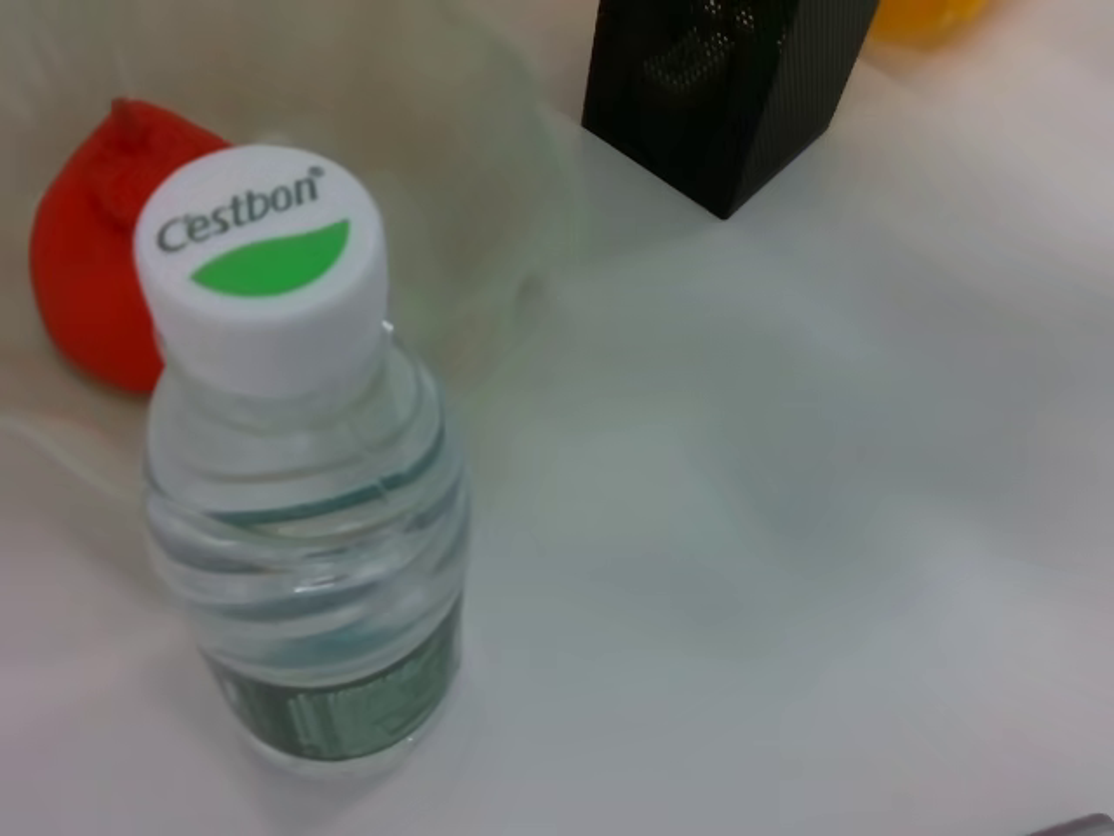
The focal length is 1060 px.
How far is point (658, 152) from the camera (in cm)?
39.1
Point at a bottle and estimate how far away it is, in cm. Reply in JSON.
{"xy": [305, 523], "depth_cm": 17.6}
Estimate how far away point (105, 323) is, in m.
0.30
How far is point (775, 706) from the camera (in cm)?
29.5
